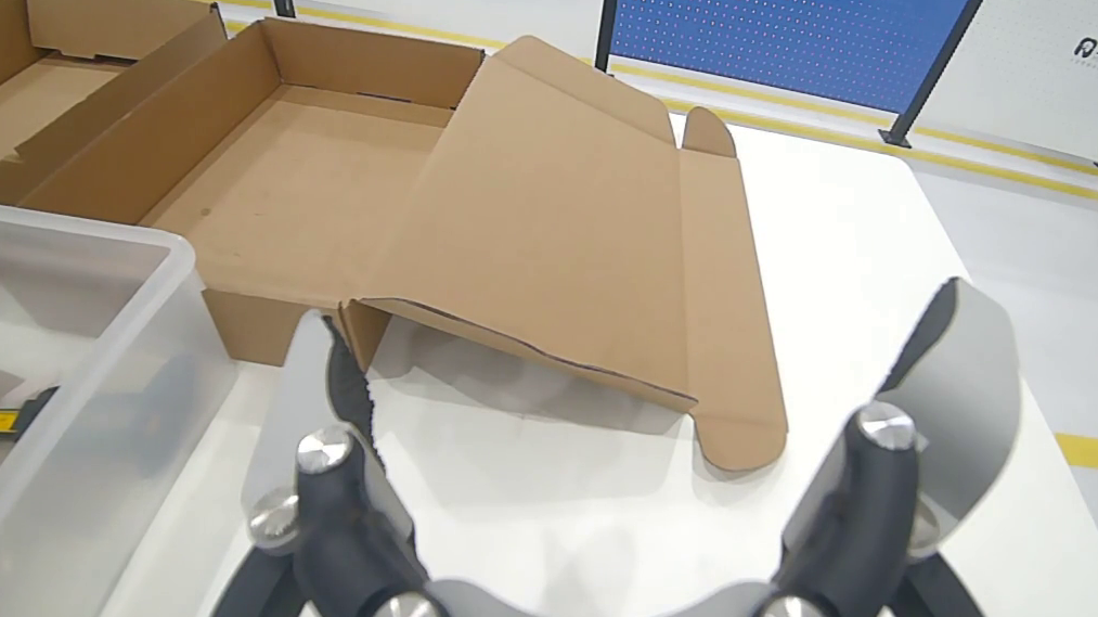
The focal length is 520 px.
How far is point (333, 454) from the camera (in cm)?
7.9
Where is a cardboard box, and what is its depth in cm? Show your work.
Pixel: (541, 219)
Endpoints: (104, 134), (760, 283)
Span in pixels = √((760 - 104)² + (283 - 134)²) = 673 px
Physical span ≈ 48.2 cm
Depth = focal length · physical span / span in pixels = 520 · 48.2 / 673 = 37.2 cm
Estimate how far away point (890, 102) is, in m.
2.408
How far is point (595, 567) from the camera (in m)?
0.260
